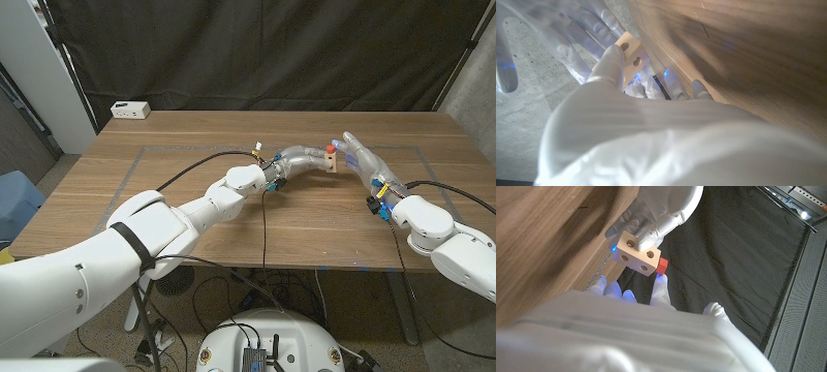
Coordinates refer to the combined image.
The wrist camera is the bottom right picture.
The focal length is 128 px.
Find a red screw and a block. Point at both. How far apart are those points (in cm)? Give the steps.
Red screw: at (662, 265), depth ≈ 18.6 cm
Block: at (636, 255), depth ≈ 18.0 cm
Offset in the image plane ≈ 3.8 cm
Depth offset = 18.6 - 18.0 = 0.6 cm
Total distance = √(offset in the image plane² + depth offset²) = √(3.8² + 0.6²) = 3.8 cm
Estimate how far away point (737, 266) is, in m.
0.752
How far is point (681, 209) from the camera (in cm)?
17.9
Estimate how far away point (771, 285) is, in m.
0.753
